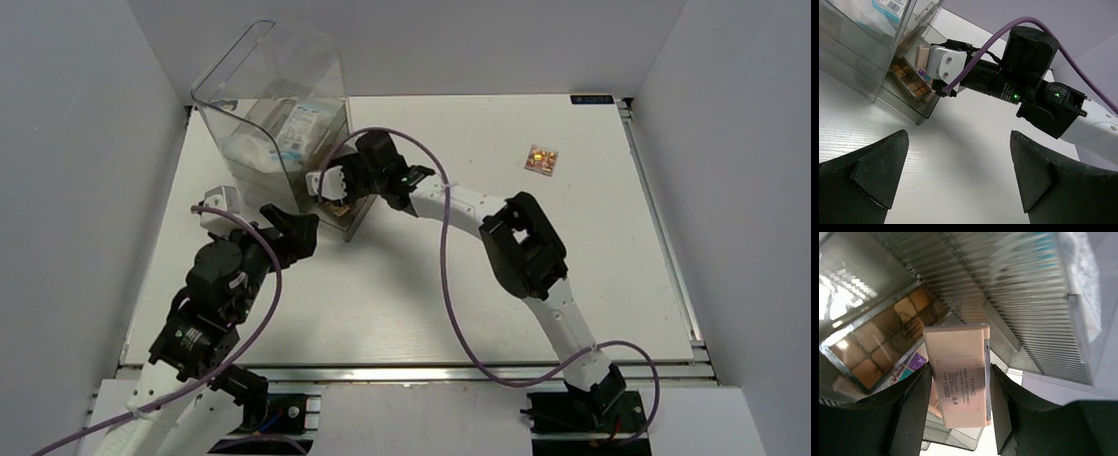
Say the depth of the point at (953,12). around 63.1 cm
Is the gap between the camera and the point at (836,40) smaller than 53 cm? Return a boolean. true
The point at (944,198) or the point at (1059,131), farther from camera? the point at (944,198)
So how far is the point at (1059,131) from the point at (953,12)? around 55.1 cm
